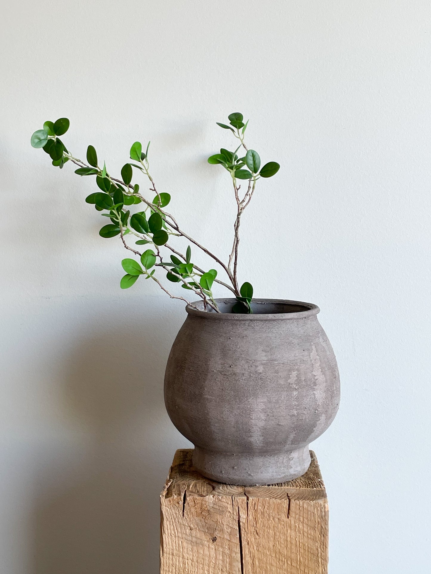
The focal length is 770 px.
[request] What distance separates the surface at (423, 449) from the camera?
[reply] About 107.7 cm from the camera.
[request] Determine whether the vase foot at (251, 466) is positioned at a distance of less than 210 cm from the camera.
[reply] yep
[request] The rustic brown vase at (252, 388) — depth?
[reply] 84.8 cm.
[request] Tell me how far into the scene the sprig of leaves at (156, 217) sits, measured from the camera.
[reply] About 90.4 cm.
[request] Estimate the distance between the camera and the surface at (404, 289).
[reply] 106.2 cm or so.
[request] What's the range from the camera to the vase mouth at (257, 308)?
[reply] It's about 98.7 cm away.
